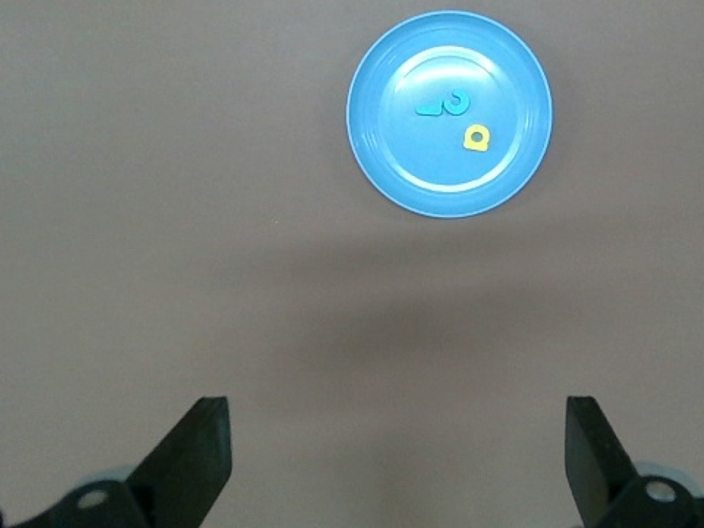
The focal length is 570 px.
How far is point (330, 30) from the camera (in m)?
0.551
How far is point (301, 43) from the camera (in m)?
0.552
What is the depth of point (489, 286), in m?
0.596
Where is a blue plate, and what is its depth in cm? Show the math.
Position in the image: (449, 103)
Opposite edges: (376, 187), (522, 41)
Apparent size = √((522 - 376)² + (187 - 41)²) = 206 px
True size ≈ 19.9 cm
Depth = focal length · true size / apparent size = 570 · 19.9 / 206 = 55.1 cm
